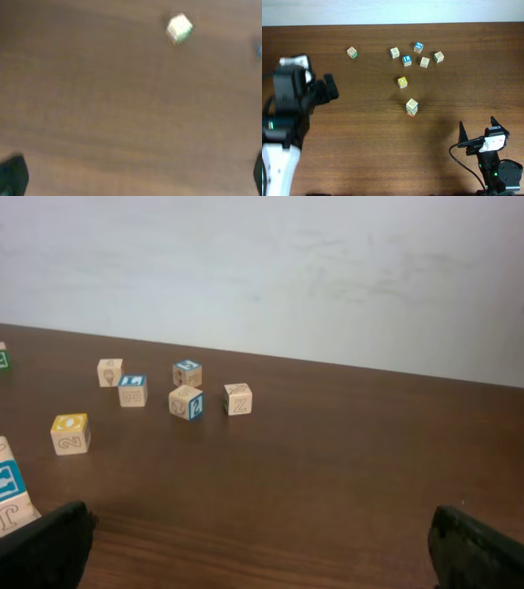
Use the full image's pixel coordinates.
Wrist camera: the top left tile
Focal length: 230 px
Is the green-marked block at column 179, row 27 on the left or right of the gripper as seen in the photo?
right
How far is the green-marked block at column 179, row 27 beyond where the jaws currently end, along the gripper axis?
0.34 meters
